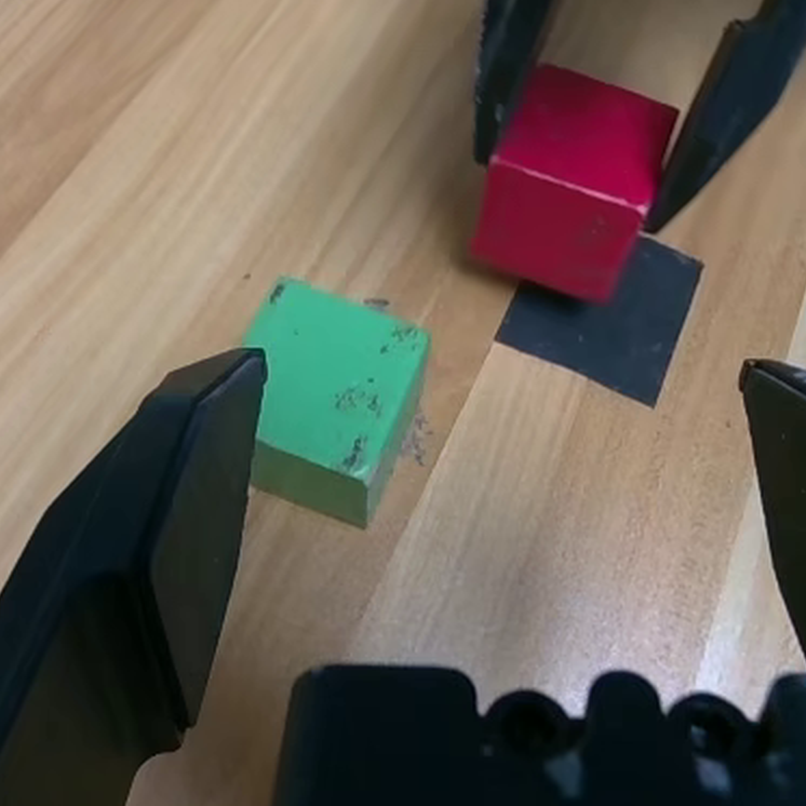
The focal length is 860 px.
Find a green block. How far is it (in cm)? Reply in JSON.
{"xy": [333, 398], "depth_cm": 18.5}
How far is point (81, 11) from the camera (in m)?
0.278
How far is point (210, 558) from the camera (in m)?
0.096
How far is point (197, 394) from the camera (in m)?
0.099
